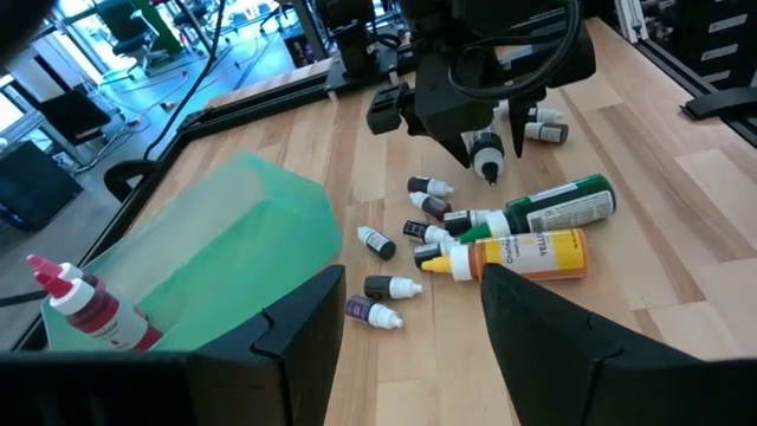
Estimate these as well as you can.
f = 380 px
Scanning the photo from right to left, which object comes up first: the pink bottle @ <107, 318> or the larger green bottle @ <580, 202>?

The larger green bottle

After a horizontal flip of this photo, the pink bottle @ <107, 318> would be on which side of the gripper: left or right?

Right

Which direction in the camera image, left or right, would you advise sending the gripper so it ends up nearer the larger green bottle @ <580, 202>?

Right

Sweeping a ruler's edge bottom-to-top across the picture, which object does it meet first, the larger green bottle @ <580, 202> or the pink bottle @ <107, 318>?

The pink bottle

